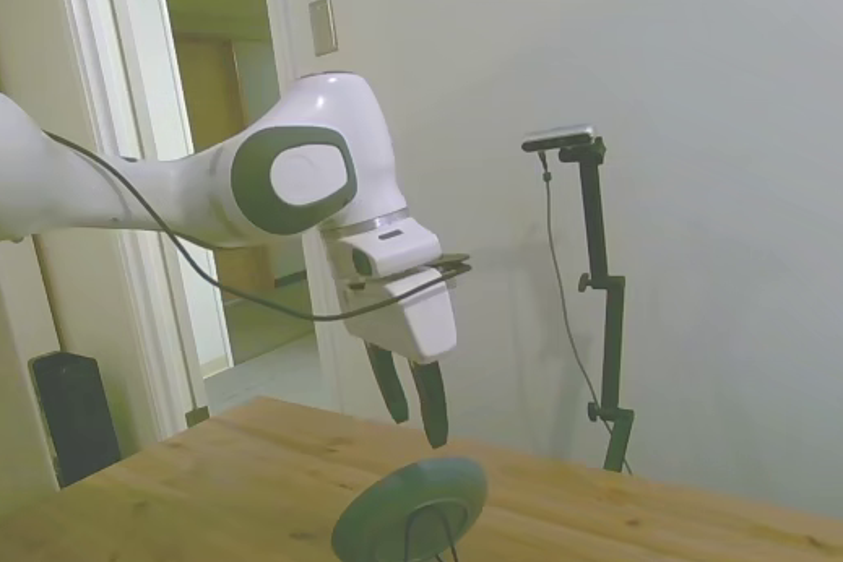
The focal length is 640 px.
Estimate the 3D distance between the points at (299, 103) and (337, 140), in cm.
4.9
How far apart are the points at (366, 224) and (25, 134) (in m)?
0.27
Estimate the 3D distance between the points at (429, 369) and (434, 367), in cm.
0.5
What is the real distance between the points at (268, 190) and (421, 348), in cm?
17.8
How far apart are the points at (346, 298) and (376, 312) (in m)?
0.09
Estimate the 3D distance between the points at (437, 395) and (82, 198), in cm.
34.9
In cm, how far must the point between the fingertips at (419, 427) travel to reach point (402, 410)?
4.1
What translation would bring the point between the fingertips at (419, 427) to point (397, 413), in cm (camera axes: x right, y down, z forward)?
-2.1, -1.0, 3.4
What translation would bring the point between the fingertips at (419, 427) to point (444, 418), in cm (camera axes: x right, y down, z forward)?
1.8, -1.7, -5.0
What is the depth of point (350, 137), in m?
0.55
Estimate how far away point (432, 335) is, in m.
0.53
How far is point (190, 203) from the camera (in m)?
0.57
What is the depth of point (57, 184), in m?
0.46
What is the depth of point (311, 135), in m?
0.51
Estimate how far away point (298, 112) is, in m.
0.53
